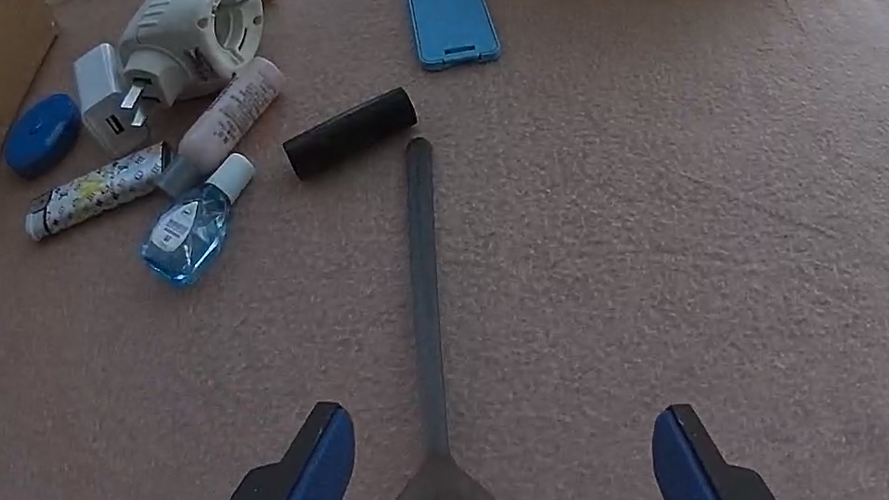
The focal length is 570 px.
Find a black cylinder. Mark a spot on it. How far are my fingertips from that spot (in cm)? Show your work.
Where the fingertips would meet: at (506, 421), depth ≈ 12.9 cm
Black cylinder: at (350, 146), depth ≈ 20.9 cm
Forward = object depth - fingertip depth = 20.9 - 12.9 = 8.0 cm
Right of the fingertips ≈ -5.8 cm
Down from the fingertips ≈ -8.1 cm
Distance = √(forward² + right² + down²) = √(8.0² + (-5.8)² + (-8.1)²) = 12.8 cm
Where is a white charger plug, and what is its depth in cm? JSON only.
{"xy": [113, 103], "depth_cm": 20.2}
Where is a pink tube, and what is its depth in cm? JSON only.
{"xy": [234, 110], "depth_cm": 21.0}
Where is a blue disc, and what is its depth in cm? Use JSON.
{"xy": [41, 135], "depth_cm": 21.6}
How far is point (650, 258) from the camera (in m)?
0.195
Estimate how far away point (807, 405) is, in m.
0.168
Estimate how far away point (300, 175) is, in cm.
20.5
